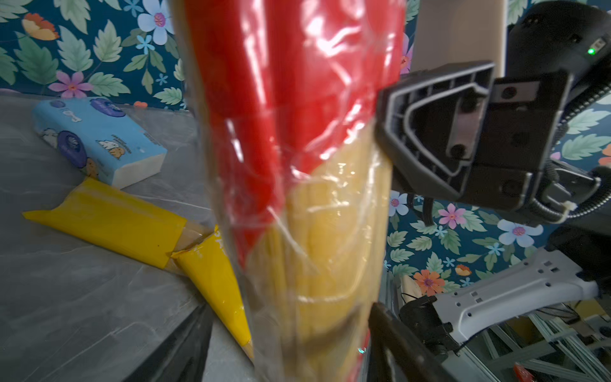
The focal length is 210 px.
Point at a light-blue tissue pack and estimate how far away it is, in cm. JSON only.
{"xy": [90, 130], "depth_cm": 30.7}
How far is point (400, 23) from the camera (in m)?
0.070
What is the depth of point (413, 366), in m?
0.062
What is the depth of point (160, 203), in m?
0.369
